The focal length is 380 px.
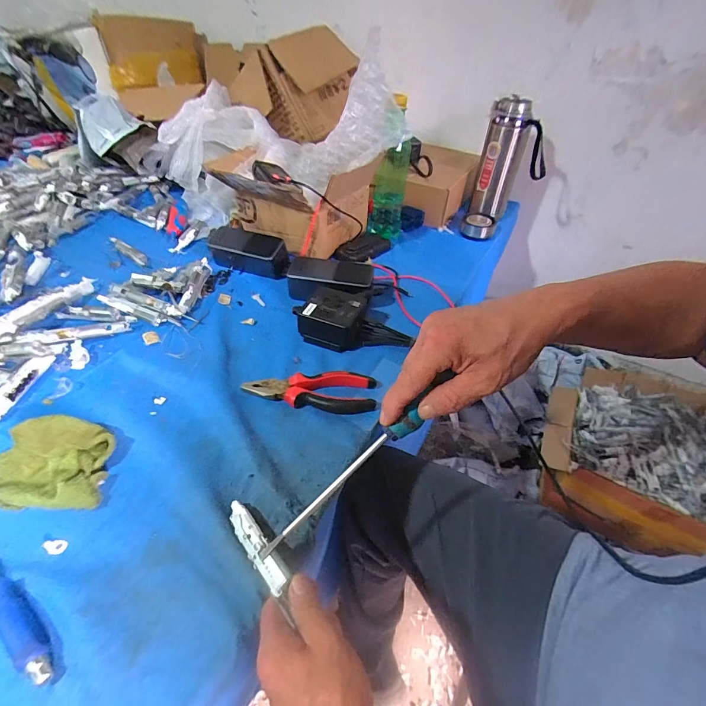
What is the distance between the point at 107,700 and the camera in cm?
26.2

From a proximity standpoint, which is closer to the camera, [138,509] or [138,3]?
[138,509]

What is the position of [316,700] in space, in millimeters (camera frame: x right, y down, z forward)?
(-23, 219, 236)

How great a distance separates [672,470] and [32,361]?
1.152 m

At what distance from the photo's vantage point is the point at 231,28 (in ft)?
3.452

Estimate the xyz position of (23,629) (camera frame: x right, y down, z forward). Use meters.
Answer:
(-0.246, 0.207, 0.281)

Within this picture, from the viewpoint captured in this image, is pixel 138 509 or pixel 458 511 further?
pixel 458 511

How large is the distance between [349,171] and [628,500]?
0.854 m

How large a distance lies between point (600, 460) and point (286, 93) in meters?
1.030

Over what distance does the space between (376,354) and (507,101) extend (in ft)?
1.822

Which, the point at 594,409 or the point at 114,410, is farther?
the point at 594,409

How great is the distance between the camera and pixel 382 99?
0.582 metres

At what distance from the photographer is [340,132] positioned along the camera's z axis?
60.5 cm

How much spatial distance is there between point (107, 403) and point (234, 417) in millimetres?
156

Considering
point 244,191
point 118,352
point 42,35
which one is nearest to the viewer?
point 118,352

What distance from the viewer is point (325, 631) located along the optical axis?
26.9cm

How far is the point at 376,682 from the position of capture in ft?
2.118

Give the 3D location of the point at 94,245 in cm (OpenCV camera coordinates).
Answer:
(-47.8, -19.9, 69.3)

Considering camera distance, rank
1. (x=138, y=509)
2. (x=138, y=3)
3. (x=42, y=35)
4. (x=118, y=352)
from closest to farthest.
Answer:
1. (x=138, y=509)
2. (x=118, y=352)
3. (x=42, y=35)
4. (x=138, y=3)

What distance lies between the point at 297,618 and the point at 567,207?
3.116ft

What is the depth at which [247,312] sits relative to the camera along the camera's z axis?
0.572 meters

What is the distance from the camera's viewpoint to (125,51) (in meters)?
0.983

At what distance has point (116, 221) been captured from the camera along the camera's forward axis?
76.4cm
